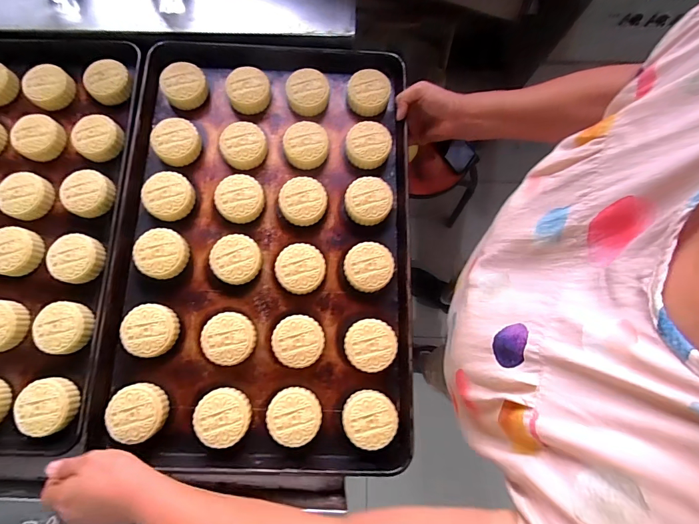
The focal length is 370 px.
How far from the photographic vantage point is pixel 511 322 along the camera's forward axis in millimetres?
303

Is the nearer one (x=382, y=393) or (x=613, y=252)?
(x=613, y=252)

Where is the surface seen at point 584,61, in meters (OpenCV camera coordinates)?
(0.678, -0.582, 1.090)

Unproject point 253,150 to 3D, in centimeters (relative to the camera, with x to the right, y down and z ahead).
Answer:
(-13.9, -16.1, 52.2)

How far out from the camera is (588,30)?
38.25 inches

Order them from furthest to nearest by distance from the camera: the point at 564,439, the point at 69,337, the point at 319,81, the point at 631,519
the point at 319,81 > the point at 69,337 > the point at 564,439 > the point at 631,519

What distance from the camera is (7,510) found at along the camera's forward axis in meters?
0.42

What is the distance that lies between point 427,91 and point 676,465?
488 millimetres

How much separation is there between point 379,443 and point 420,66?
3.683ft

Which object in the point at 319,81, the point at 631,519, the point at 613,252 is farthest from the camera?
the point at 319,81

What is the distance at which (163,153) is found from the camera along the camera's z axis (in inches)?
20.08

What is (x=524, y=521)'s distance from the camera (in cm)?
20.3

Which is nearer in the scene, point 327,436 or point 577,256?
point 577,256

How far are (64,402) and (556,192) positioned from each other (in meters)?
0.59

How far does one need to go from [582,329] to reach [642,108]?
15.5cm

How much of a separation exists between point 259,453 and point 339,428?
10.5cm

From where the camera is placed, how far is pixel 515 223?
1.122ft

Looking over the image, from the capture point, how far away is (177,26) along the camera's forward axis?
55.2 centimetres

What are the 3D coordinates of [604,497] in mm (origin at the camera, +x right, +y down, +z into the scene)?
(113, 105, 178)

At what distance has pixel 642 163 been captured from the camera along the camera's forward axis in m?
0.24

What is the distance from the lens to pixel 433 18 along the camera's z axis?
0.86 m

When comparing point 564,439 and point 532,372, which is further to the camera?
point 532,372

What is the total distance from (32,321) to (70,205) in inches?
6.55
